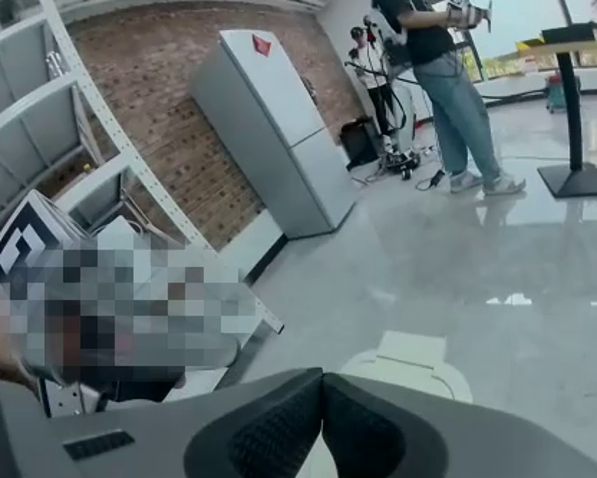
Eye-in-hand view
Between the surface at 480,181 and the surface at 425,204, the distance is 0.4 m.
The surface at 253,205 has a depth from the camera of 1.8 m.
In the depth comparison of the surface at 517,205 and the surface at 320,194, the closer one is the surface at 517,205.
